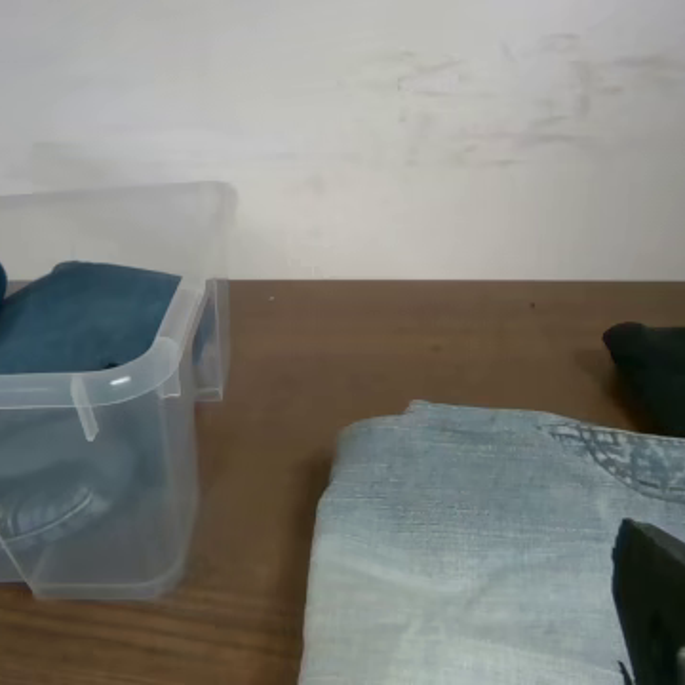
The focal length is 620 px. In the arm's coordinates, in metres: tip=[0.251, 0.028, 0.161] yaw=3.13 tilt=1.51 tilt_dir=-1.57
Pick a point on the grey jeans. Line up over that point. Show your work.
Grey jeans: at (476, 503)
Going straight down, the gripper lands: below the image
Gap right in the image ≈ 0.082 m
Gap up in the image ≈ 0.139 m
Image right, in the arm's axes = (cos(yaw), sin(yaw)) = (cos(3.13), sin(3.13)) = (-1.000, 0.012)
Image up, in the arm's axes = (-sin(yaw), cos(yaw)) = (-0.012, -1.000)
Move = gap right × image right + gap up × image up = 0.082 × (-1.000, 0.012) + 0.139 × (-0.012, -1.000) = (-0.084, -0.138) m
New position = tip + move = (0.251, 0.028) + (-0.084, -0.138) = (0.167, -0.110) m
Distance to move = √((-0.084)² + (-0.138)²) = 0.162 m
Lined up before the move (within 0.02 m)? 0.162 ≥ 0.02, so no
